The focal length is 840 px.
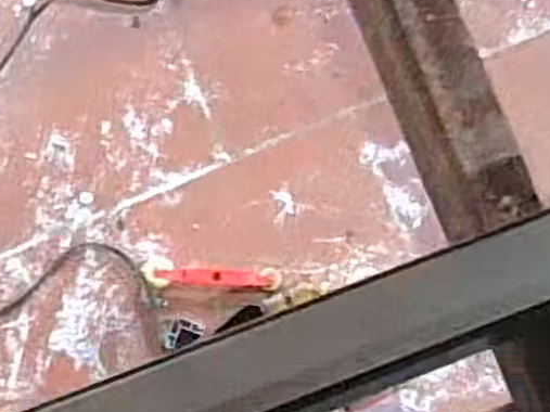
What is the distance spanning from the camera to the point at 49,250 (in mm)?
1239

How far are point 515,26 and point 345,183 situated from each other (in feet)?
1.21

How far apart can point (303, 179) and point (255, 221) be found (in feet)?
0.33

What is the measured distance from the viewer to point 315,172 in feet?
4.29

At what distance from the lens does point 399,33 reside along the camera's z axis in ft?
1.50

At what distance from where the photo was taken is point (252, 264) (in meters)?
1.27

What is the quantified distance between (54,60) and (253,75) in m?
0.30

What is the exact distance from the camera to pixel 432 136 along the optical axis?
1.517ft

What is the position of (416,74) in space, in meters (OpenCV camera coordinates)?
(0.074, -0.069, 0.460)

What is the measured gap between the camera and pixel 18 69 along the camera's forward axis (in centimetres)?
127.1

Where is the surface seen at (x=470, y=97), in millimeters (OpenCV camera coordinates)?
(100, -55, 449)

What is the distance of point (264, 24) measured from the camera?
1.33m

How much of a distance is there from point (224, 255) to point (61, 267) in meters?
0.25

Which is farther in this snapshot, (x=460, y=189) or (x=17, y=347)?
(x=17, y=347)

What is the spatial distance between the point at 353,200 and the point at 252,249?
17.2 centimetres

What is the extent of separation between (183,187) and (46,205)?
0.690 ft

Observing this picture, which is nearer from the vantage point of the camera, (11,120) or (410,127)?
(410,127)

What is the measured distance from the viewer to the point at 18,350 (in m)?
1.22

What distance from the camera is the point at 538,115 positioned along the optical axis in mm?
1411

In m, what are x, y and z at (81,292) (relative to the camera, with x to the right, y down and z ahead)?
(-0.292, 0.130, 1.243)

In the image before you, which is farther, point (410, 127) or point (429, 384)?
point (429, 384)
